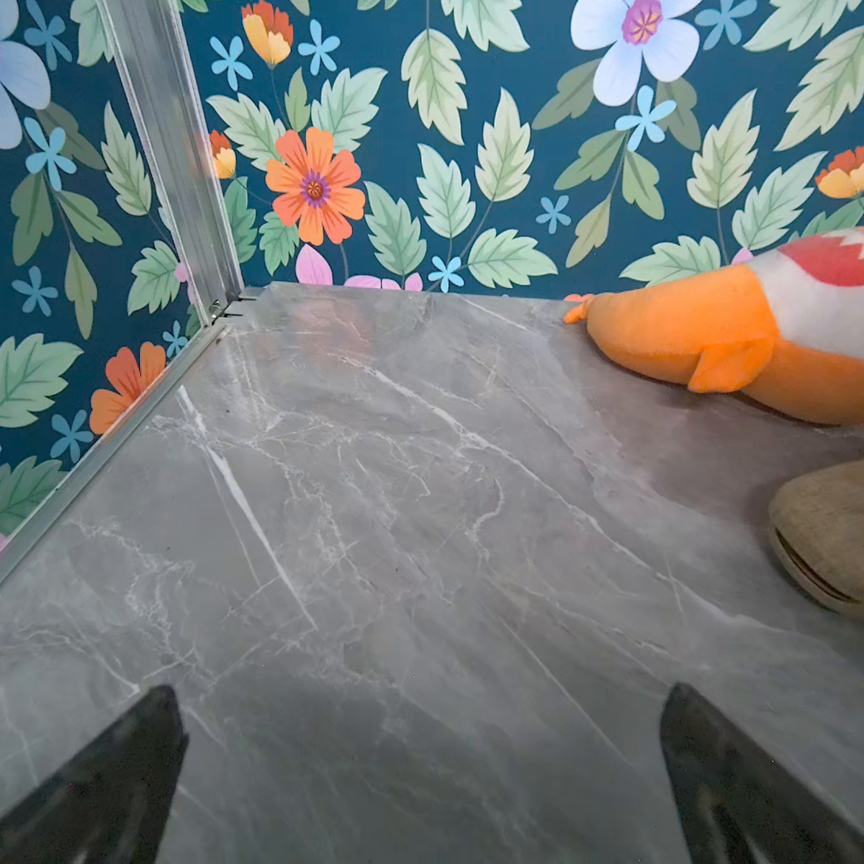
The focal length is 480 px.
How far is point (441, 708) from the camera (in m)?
0.183
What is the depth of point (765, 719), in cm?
17.9
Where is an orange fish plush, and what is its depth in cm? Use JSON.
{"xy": [858, 325], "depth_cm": 23.6}
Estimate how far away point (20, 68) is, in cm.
28.8
